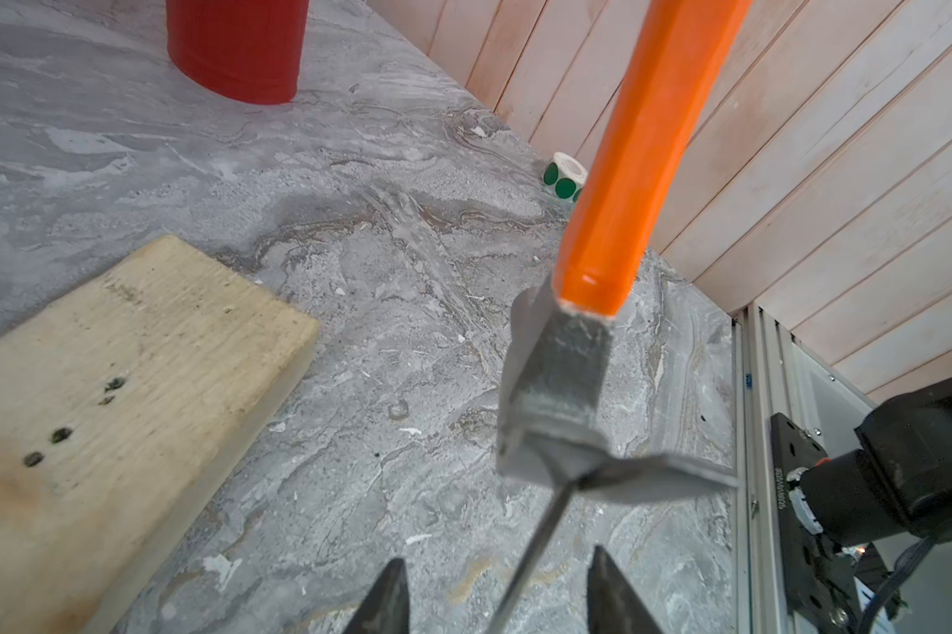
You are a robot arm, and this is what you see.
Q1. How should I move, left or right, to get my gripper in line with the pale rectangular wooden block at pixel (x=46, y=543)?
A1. left

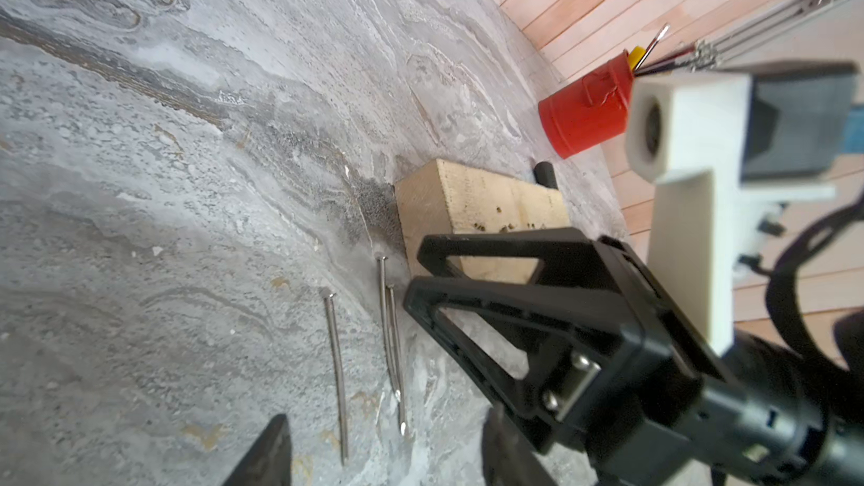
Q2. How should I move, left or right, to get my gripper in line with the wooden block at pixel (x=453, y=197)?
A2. right

